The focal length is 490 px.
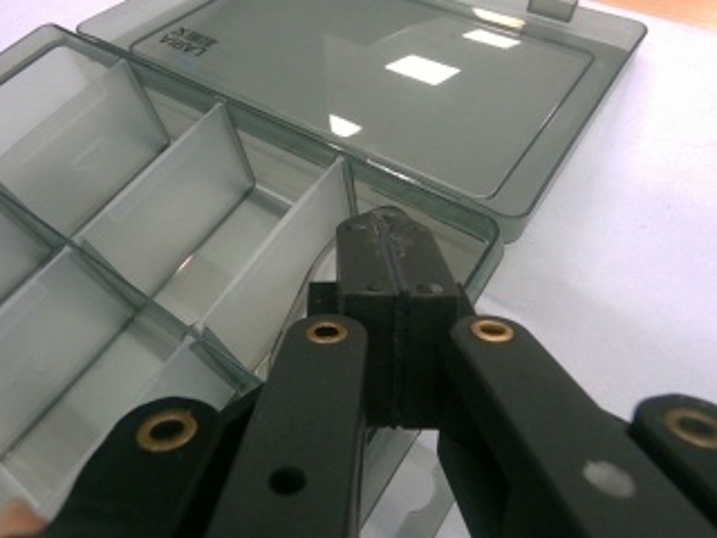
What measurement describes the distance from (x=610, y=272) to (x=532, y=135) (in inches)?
2.43

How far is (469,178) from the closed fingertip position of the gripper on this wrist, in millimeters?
86

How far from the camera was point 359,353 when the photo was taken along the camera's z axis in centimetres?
7.0

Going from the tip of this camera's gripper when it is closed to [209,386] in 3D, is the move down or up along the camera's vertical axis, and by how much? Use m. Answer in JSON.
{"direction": "down", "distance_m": 0.026}

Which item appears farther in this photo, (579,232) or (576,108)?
(576,108)

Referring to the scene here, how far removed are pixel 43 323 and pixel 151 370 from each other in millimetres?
35

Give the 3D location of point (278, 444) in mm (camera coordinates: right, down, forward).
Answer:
(-9, 19, 53)

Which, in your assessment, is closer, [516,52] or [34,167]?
[34,167]

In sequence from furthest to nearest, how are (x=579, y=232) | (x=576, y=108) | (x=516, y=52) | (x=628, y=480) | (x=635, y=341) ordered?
(x=516, y=52) > (x=576, y=108) > (x=579, y=232) > (x=635, y=341) > (x=628, y=480)

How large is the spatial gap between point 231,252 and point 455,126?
10.1 centimetres

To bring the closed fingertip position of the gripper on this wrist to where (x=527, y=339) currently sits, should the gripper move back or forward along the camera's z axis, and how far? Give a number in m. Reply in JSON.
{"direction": "back", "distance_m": 0.039}

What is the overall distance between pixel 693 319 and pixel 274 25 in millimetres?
219

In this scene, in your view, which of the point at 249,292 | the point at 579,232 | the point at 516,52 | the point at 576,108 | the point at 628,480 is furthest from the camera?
the point at 516,52

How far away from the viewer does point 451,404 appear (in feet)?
0.264

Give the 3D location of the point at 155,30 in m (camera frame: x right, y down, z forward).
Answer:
(-0.093, -0.110, 0.220)

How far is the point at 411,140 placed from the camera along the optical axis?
7.62 inches

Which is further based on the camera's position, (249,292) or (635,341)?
(635,341)

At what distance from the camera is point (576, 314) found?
0.507 feet

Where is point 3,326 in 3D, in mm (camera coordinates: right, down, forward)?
(-92, 15, 123)

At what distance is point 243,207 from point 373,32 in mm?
114

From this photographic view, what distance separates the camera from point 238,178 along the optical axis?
0.582 ft

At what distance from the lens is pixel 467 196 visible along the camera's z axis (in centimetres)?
17.4

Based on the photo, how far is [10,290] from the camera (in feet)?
0.564

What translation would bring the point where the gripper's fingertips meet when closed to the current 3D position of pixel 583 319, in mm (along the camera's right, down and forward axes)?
(65, 9, 41)

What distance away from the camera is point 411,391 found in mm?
86

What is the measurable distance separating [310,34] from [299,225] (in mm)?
143

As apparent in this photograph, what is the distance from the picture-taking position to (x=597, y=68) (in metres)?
0.206
